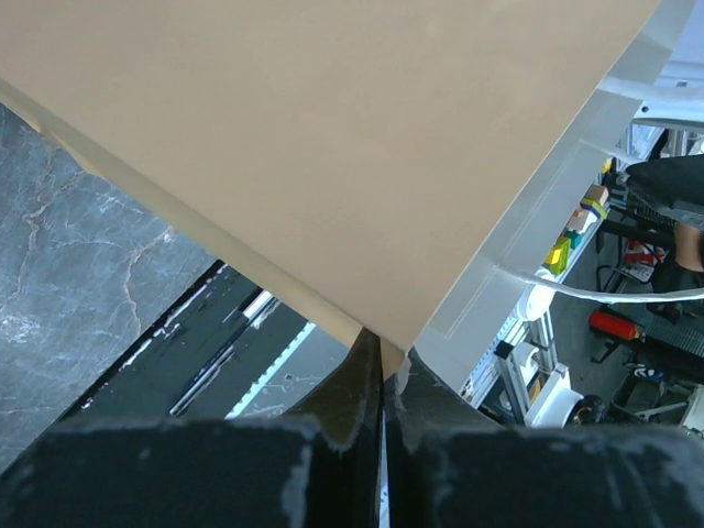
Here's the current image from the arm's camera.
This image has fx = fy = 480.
Quick one: depth of the spot at (620, 319), in m?
3.79 m
The spot at (602, 246) and the spot at (174, 292): which one is nearer to the camera?
the spot at (174, 292)
Calculate the distance from the spot at (688, 341) to the spot at (187, 468). Measure in m.
4.51 m
Given the spot at (177, 372) and the spot at (688, 341), return the one closer to the camera.
the spot at (177, 372)
